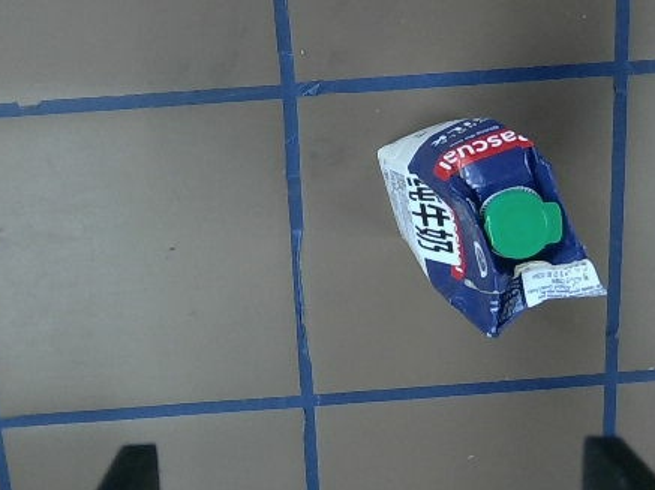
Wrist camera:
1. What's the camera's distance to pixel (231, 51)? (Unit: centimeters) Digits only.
47.7
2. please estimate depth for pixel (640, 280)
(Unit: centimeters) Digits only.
53.6
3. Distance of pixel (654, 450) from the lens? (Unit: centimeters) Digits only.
57.5
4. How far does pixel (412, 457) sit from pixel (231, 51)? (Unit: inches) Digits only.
13.5
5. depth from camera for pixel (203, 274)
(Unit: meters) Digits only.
0.519
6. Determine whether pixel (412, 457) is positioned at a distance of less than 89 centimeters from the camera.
Yes
